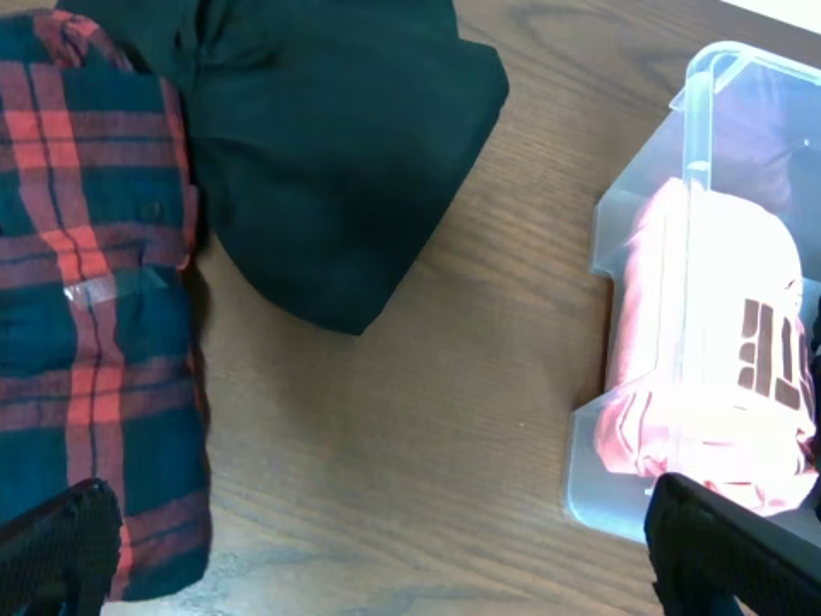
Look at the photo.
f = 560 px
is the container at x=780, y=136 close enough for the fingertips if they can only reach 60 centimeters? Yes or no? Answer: Yes
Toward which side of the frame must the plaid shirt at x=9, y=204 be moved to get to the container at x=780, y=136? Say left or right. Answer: Right
